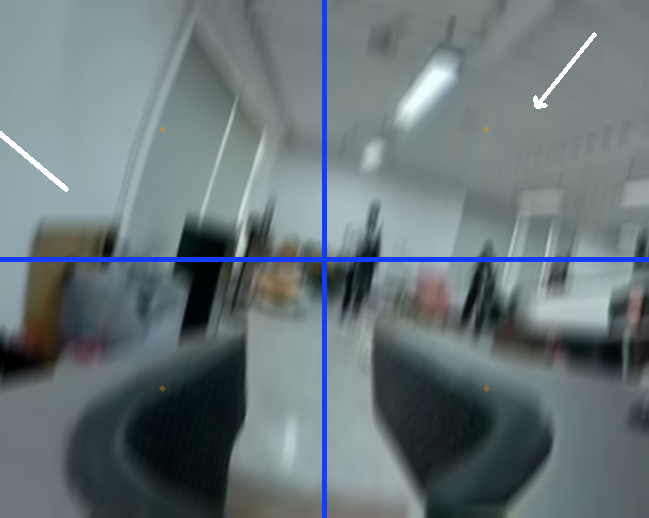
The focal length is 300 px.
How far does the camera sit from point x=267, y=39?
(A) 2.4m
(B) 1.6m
(A)
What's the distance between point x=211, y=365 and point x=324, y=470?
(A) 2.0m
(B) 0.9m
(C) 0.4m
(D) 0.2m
(A)
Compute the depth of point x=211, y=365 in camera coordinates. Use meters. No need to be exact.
0.1m
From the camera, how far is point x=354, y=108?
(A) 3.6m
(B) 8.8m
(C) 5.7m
(A)
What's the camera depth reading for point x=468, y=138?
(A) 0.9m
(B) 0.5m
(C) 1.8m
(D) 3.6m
(D)
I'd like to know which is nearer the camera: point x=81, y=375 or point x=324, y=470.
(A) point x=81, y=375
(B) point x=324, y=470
(A)
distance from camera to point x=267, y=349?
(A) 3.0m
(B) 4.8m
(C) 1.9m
(A)
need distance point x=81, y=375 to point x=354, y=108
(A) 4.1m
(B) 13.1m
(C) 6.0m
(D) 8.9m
(A)
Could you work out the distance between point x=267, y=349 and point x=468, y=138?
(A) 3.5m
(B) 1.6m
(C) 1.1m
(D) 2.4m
(A)
